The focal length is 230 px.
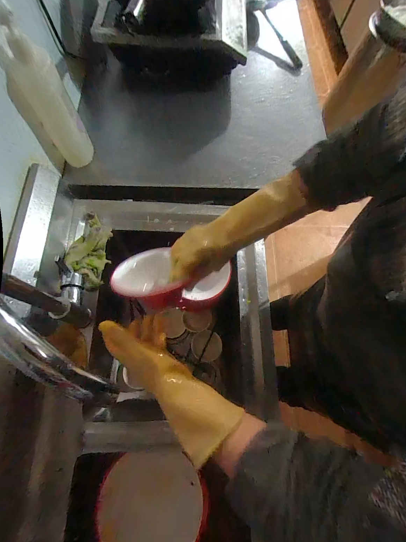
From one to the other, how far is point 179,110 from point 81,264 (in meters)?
0.683

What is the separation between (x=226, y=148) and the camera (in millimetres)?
623

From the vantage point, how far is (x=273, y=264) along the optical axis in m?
1.336

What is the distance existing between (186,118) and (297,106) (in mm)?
393

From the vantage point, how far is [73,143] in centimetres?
54.5

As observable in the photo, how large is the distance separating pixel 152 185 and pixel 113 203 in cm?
10.6

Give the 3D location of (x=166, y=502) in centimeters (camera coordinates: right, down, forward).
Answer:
(-8.2, 51.4, 51.8)

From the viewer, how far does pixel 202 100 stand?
2.652ft

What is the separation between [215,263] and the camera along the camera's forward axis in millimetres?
405

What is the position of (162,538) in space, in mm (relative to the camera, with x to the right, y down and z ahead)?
(-81, 528, 459)

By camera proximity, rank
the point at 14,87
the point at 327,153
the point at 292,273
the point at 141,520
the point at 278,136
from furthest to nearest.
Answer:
1. the point at 292,273
2. the point at 278,136
3. the point at 141,520
4. the point at 14,87
5. the point at 327,153

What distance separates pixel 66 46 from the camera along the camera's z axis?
2.177ft

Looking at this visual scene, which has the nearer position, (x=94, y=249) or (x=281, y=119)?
(x=94, y=249)

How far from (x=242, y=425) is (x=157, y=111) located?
100.4cm

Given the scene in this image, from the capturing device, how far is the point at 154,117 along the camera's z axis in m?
0.897

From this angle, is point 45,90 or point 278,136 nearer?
point 45,90

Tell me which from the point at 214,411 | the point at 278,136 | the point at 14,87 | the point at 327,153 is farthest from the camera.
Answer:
the point at 278,136

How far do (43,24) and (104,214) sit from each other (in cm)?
42.4

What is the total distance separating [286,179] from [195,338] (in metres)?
0.463

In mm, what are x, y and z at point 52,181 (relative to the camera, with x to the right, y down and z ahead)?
(-319, -190, 488)

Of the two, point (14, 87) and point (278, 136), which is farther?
point (278, 136)

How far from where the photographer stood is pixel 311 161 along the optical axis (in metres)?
0.369

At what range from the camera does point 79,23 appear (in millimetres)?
604
